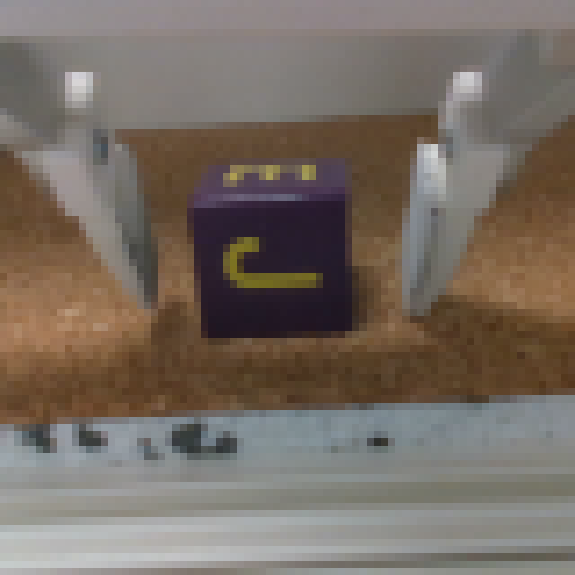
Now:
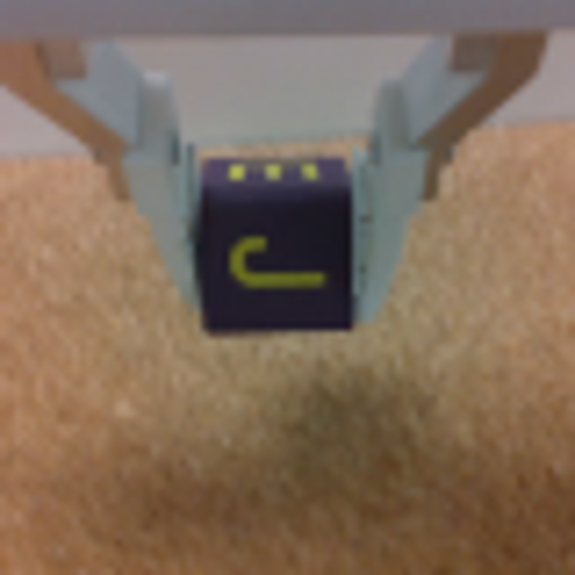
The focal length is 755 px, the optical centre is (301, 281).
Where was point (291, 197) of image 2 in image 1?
moved
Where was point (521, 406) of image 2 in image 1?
out of view
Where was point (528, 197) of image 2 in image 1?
out of view
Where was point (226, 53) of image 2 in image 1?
out of view
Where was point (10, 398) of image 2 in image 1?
out of view
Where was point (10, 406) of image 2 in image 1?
out of view
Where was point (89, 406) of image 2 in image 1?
out of view
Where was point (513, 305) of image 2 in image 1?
out of view
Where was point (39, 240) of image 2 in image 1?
out of view
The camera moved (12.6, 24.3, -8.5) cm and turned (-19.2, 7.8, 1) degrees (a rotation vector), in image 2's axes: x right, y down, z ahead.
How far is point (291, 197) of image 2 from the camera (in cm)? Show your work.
Match in image 1: it moved, so can't triangulate
Depth by eye: about 16.4 cm
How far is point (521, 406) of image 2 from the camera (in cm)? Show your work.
Match in image 1: out of view, so can't triangulate
Depth by eye: about 26.1 cm
